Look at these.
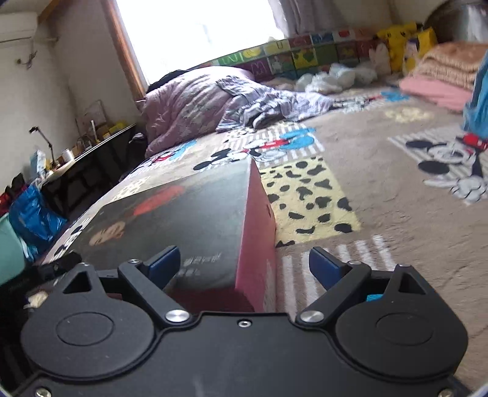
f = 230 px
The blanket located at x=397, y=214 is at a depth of 26.0 centimeters.
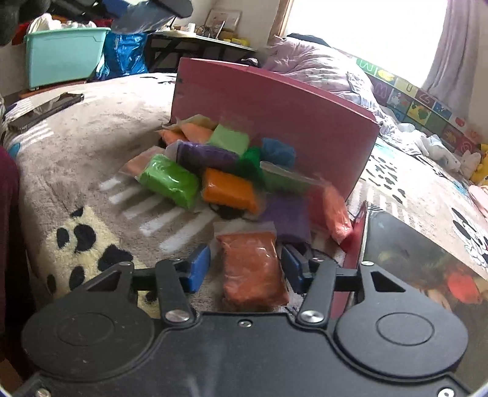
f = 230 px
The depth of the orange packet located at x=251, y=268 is 11.4 centimeters.
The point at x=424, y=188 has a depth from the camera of 45.2 centimeters.
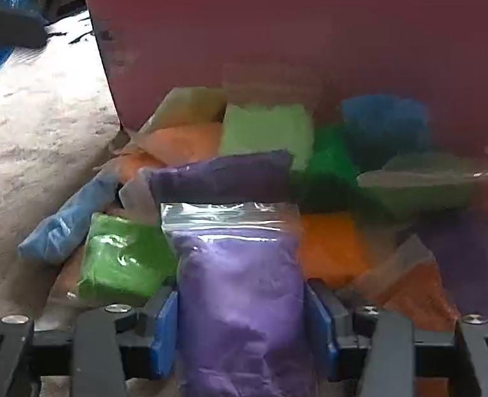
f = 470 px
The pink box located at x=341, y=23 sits 19.4 centimeters from the camera.
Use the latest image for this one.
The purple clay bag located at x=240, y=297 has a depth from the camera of 12.0 centimeters.
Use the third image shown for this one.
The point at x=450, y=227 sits 16.3 centimeters from the camera.
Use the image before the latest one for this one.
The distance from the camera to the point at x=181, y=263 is 8.8 centimeters.
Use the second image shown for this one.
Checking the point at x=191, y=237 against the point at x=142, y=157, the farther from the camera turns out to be the point at x=142, y=157.
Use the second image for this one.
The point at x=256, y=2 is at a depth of 151.5 centimeters.
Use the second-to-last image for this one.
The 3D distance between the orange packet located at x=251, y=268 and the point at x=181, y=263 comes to 4.0 centimeters.
